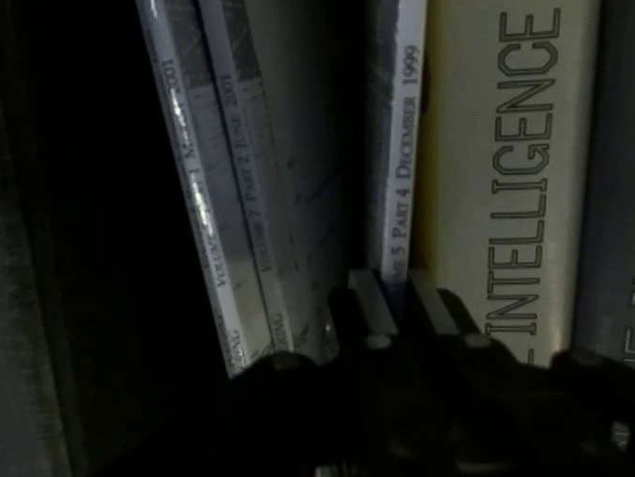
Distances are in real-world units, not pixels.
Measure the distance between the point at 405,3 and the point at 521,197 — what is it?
7.4 cm

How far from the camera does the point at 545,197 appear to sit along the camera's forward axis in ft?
0.588

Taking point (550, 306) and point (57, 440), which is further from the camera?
point (550, 306)

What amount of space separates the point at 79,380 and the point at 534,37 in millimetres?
146

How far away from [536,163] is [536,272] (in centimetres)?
3.2

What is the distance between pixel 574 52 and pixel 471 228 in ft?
0.170

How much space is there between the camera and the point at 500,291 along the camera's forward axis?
0.629 feet

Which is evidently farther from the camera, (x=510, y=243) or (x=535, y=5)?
(x=510, y=243)

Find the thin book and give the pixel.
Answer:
(412, 106)

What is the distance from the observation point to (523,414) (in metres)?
0.100

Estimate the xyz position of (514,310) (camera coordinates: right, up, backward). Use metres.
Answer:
(0.057, -0.021, -0.194)

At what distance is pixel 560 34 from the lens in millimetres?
165

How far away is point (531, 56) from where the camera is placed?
16.7cm

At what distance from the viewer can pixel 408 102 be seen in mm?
136

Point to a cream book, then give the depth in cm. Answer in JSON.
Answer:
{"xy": [518, 126], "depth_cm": 17.3}

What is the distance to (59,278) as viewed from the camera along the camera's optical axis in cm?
15.4

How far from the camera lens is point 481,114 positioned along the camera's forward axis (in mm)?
173

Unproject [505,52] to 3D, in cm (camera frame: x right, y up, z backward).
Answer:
(4.7, 4.7, -16.7)
